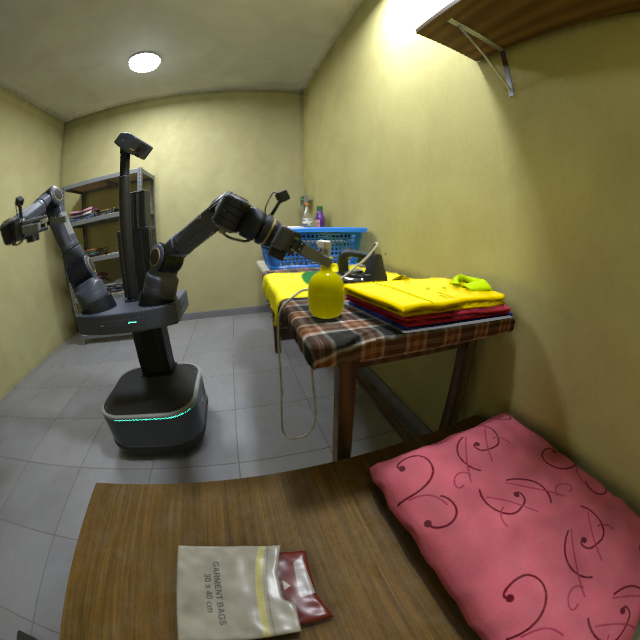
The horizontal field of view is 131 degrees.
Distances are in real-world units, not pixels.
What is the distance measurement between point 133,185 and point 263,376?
2418 millimetres

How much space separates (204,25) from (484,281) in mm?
2388

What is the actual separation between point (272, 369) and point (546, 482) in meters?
1.659

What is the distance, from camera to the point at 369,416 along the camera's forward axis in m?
1.349

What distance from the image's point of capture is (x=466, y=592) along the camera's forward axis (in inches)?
9.61

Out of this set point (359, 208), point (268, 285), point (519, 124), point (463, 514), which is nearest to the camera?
point (463, 514)

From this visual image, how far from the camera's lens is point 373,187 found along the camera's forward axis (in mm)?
1379

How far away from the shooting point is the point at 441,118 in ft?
2.567

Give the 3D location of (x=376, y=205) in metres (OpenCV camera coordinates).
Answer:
(0.301, -0.610, 1.381)

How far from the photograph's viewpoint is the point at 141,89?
5.529 feet

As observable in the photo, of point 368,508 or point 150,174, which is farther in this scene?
point 150,174

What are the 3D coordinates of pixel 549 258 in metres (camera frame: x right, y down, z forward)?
(0.586, -0.157, 0.532)

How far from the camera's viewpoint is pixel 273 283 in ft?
3.318

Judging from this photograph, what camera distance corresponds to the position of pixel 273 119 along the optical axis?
2426 mm

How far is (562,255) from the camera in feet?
1.612

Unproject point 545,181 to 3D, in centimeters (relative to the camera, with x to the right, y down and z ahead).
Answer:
(57.8, -35.5, 48.7)

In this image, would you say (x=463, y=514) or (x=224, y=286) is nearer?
(x=463, y=514)

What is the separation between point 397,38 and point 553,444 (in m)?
1.760

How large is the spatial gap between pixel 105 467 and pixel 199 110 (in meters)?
3.163

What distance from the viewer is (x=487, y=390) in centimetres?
79.0

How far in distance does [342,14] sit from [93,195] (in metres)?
2.883

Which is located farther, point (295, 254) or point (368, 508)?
point (295, 254)

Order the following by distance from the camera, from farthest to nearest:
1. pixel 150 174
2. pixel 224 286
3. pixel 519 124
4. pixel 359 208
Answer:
pixel 224 286 > pixel 150 174 > pixel 359 208 > pixel 519 124
